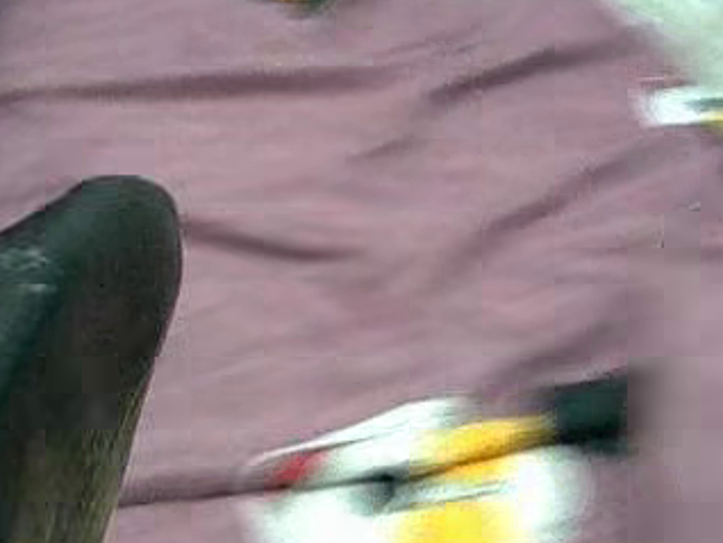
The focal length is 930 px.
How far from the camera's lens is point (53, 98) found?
501 millimetres

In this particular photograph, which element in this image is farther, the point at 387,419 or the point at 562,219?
the point at 562,219

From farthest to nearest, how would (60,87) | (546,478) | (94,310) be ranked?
(60,87), (546,478), (94,310)

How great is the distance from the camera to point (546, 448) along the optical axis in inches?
12.38

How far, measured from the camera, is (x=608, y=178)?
0.454 metres

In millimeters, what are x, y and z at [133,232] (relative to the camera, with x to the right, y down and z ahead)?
(-22, -4, 92)

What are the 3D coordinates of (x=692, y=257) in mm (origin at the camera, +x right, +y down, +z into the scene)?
(146, -6, 402)

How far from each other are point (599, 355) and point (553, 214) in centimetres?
9.5

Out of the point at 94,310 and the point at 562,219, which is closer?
the point at 94,310

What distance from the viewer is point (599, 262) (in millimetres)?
400

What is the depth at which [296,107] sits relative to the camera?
0.497 m

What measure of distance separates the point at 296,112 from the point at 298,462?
0.774 feet

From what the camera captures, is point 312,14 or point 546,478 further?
point 312,14

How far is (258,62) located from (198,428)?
0.274m

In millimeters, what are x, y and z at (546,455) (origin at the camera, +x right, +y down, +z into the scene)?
(62, 61, 312)

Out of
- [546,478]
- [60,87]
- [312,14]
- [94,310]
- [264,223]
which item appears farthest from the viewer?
[312,14]

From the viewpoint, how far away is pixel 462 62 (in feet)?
1.751

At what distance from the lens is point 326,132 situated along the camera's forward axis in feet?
1.567

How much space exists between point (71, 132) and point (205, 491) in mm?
238

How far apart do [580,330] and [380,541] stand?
0.123 meters

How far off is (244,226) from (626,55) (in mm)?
295

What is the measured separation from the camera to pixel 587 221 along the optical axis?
0.423 meters

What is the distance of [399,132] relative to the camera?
0.478 m
